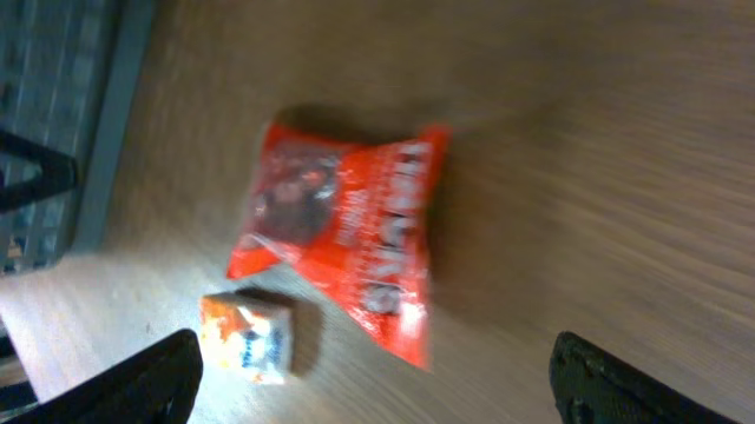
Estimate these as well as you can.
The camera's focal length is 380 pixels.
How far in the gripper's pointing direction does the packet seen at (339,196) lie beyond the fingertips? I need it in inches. 4.6 inches
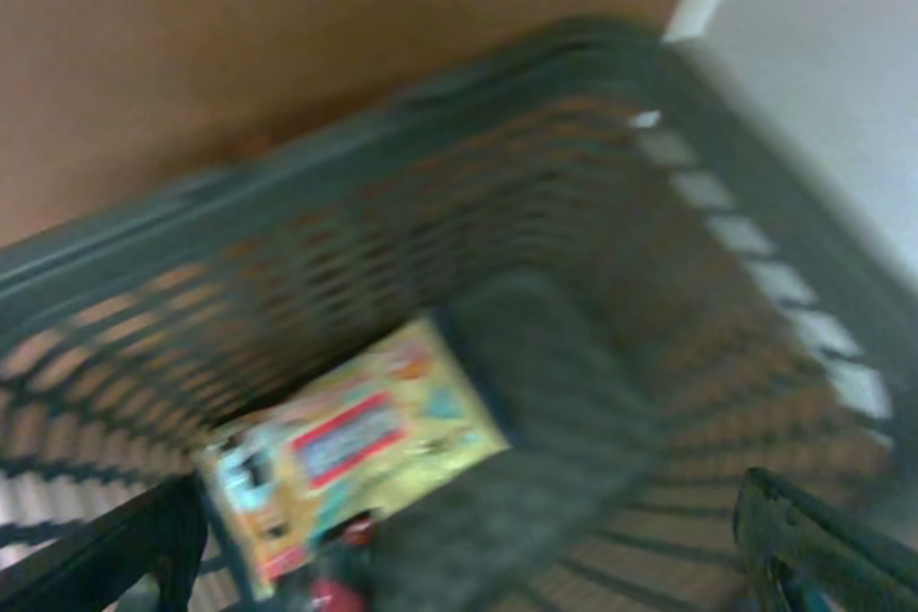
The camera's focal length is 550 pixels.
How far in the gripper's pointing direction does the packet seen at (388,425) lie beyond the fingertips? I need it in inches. 11.3 inches
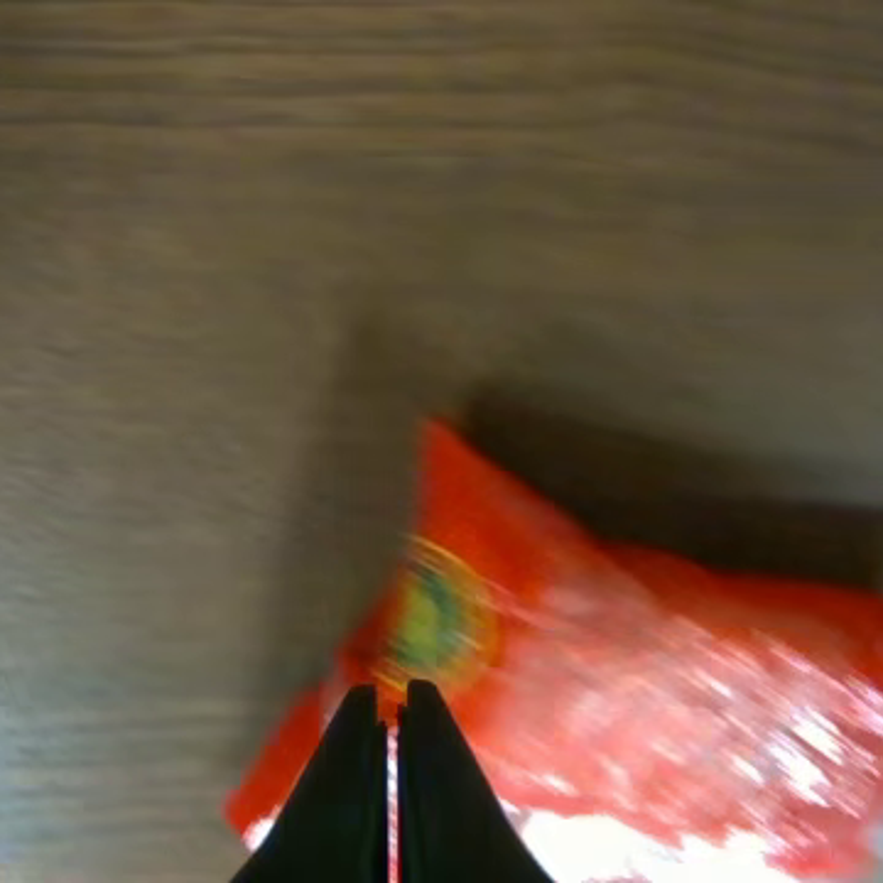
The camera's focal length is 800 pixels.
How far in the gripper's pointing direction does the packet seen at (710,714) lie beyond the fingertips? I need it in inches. 2.0 inches
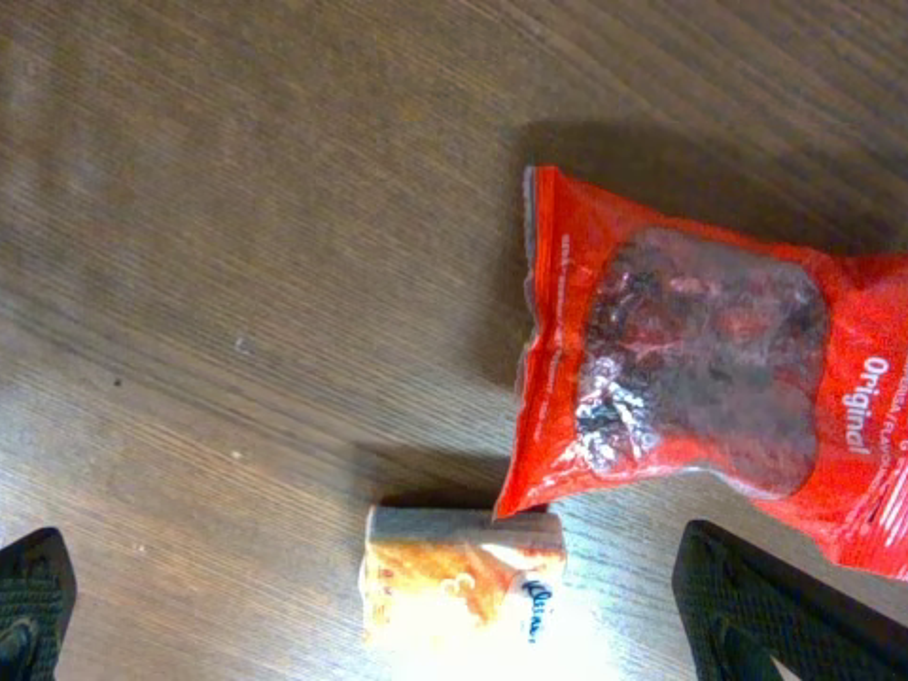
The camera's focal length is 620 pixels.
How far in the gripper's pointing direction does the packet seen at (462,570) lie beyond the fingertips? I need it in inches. 3.6 inches
